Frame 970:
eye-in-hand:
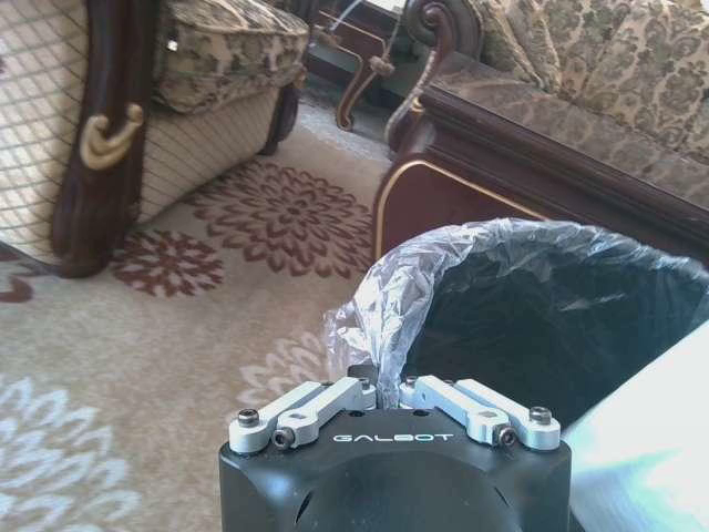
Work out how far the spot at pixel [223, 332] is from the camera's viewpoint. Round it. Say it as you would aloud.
Seventy-nine centimetres.
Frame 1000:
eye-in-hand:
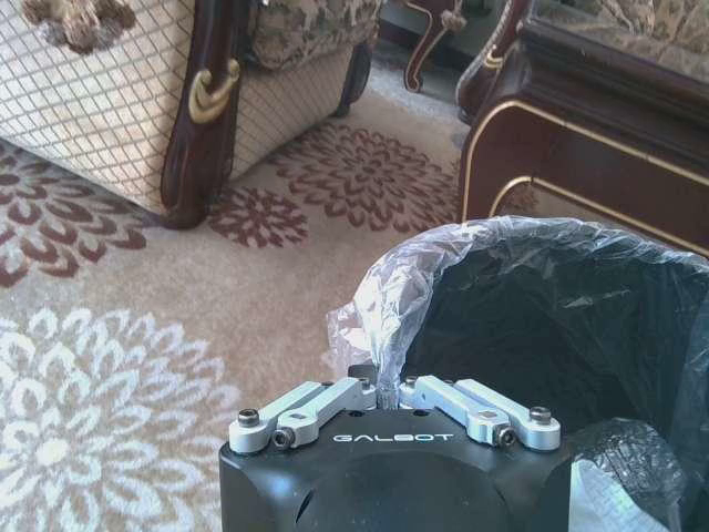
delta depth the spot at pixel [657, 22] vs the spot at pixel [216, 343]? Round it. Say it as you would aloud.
One hundred twenty-one centimetres.
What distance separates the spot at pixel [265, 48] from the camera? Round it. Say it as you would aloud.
Seventy-six centimetres.
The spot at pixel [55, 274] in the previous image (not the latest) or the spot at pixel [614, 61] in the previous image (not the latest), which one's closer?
The spot at pixel [55, 274] in the previous image (not the latest).
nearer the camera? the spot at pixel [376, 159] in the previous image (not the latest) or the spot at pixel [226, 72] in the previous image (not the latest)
The spot at pixel [226, 72] in the previous image (not the latest).
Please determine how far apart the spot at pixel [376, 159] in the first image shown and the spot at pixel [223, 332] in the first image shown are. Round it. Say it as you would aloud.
One hundred twenty-two centimetres.
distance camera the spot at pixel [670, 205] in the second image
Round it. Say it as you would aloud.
Sixty-three centimetres.
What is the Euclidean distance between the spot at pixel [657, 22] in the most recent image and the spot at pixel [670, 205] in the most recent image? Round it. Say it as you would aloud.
One hundred eighty centimetres.
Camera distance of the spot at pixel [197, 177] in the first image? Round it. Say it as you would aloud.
One hundred three centimetres.
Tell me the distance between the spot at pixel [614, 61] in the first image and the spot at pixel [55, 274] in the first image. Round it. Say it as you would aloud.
Two hundred thirty-six centimetres.
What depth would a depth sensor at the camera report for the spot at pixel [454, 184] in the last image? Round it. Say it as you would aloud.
One hundred thirty-three centimetres.
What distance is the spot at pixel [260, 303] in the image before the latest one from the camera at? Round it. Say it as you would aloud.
Eighty-eight centimetres.
